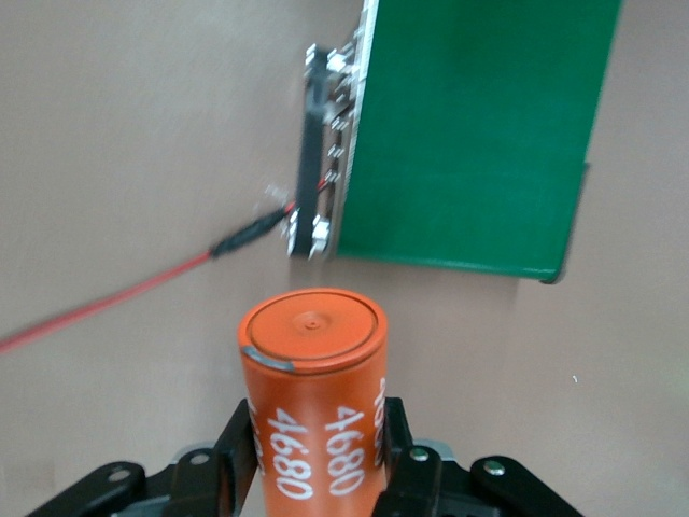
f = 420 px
closest to lens, the orange numbered cylinder at column 311, row 400 or the point at column 19, row 414: orange numbered cylinder at column 311, row 400
more remote of the point at column 464, row 264 and the point at column 318, row 271: point at column 318, row 271
the point at column 211, row 21 / the orange numbered cylinder at column 311, row 400 distance (cm): 25.5
